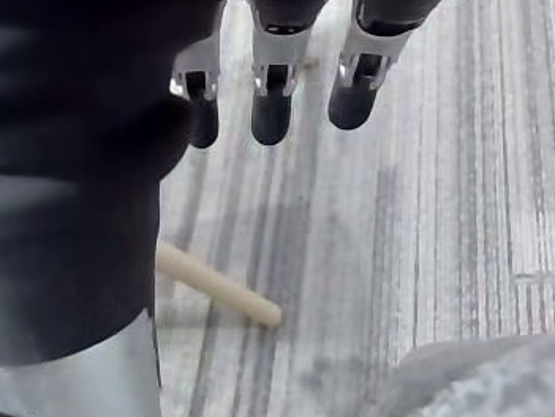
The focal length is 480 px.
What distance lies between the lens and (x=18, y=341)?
0.167ft

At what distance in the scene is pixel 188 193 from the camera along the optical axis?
25.86 inches

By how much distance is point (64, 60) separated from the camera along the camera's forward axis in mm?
41

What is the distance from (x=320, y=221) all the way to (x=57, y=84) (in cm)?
46.9

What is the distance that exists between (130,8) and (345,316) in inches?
16.64

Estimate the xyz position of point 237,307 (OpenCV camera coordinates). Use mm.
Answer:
(-37, 94, 452)

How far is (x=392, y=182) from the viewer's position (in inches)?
18.85

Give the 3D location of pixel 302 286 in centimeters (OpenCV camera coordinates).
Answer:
(2.5, 7.8, 48.3)

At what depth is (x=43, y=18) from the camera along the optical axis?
39 millimetres

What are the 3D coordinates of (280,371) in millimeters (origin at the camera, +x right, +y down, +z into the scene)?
(3, 156, 455)

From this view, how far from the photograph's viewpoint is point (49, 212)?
46 millimetres

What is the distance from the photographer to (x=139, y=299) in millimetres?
59

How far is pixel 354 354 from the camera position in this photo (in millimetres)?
423

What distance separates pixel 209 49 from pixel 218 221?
462 millimetres

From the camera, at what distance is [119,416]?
60 mm

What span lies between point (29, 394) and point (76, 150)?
31 mm

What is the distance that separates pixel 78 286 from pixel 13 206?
0.040 feet
